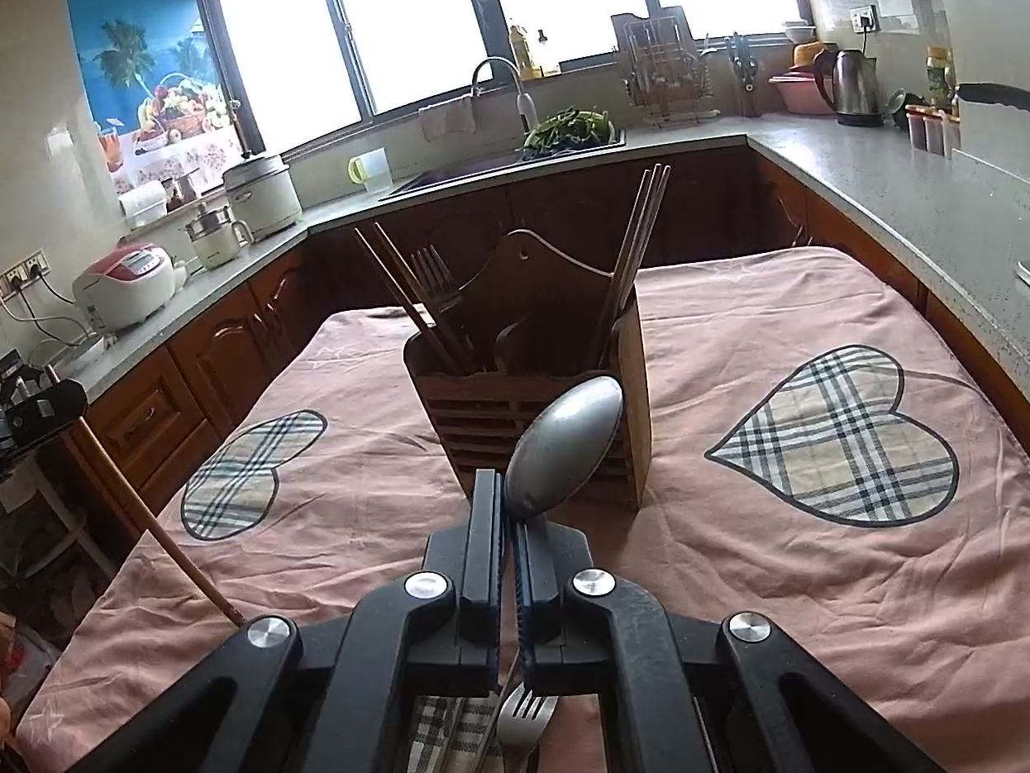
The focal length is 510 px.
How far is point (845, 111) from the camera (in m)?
1.074
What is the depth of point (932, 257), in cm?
39.3
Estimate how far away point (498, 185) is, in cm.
142.0
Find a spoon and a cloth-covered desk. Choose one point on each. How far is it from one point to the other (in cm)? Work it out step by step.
Spoon: pixel (562, 448), depth ~ 10.6 cm
Cloth-covered desk: pixel (862, 613), depth ~ 20.1 cm
Difference across the image ~ 22.5 cm
Depth difference = 20.1 - 10.6 = 9.5 cm
Distance = sqrt(difference across the image**2 + depth difference**2) = sqrt(22.5**2 + 9.5**2) = 24.4 cm
